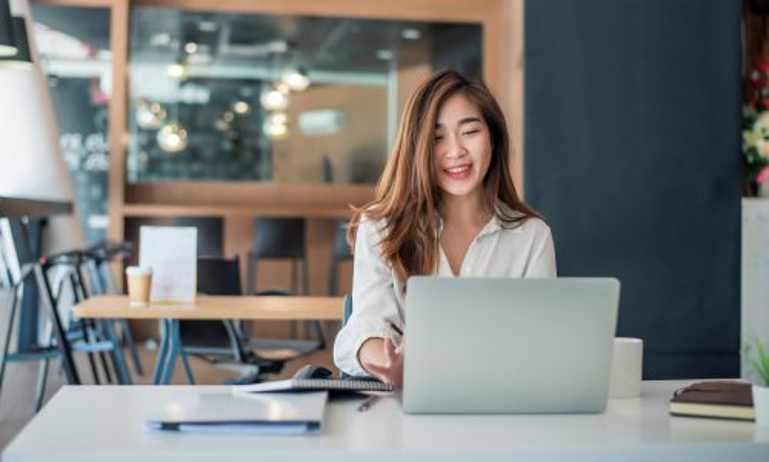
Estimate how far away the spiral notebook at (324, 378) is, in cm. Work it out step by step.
Endpoints: (234, 386), (392, 385)
Real size ≈ 25.6 cm
Apparent size = √((392 - 234)² + (386 - 385)²) = 158 px
Focal length ≈ 1040 px
Distance from the camera = focal length × real size / apparent size = 1040 × 25.6 / 158 = 168.5 cm
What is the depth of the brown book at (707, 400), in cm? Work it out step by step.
Endpoints: (671, 397), (753, 402)
Real size ≈ 13.0 cm
Apparent size = √((753 - 671)² + (402 - 397)²) = 82 px
Distance from the camera = focal length × real size / apparent size = 1040 × 13.0 / 82 = 164.9 cm
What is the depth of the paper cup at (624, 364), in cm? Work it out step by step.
Endpoints: (628, 337), (624, 398)
Real size ≈ 10.8 cm
Apparent size = √((628 - 624)² + (398 - 337)²) = 61 px
Distance from the camera = focal length × real size / apparent size = 1040 × 10.8 / 61 = 184.1 cm
